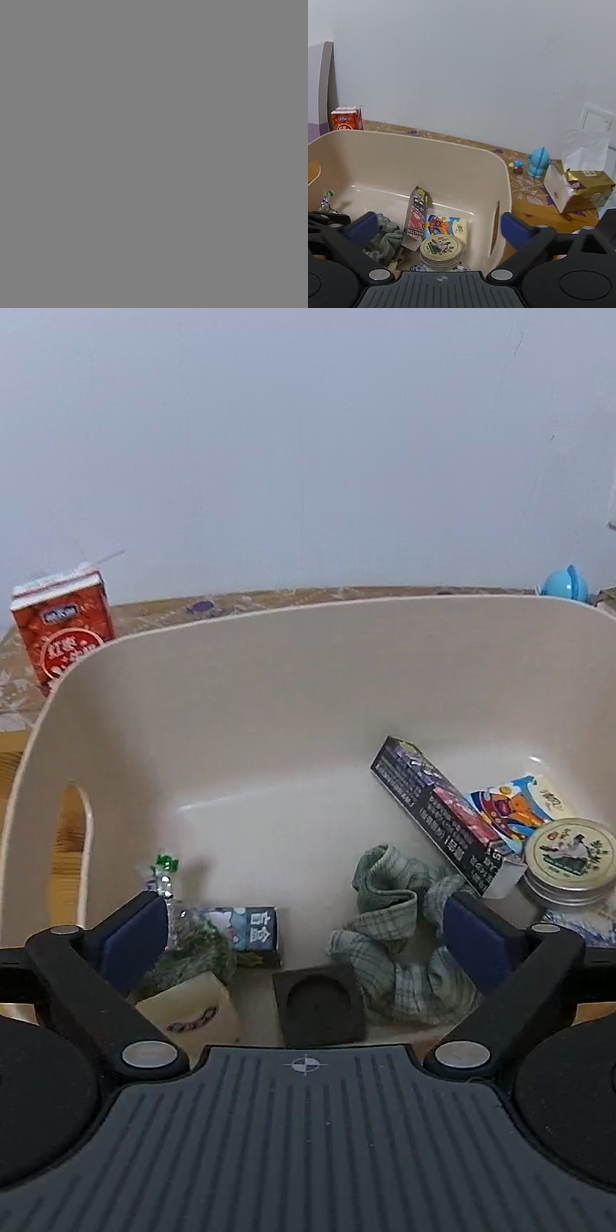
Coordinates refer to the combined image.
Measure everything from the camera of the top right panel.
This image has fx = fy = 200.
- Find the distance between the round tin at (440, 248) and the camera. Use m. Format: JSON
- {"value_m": 0.228}
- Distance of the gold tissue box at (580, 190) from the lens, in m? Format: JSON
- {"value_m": 0.331}
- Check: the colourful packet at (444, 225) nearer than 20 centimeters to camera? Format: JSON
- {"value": false}
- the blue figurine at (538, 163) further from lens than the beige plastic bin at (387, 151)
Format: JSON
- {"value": true}
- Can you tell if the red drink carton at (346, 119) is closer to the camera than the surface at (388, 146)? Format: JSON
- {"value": false}
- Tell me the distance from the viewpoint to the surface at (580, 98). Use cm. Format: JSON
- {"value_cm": 44.0}
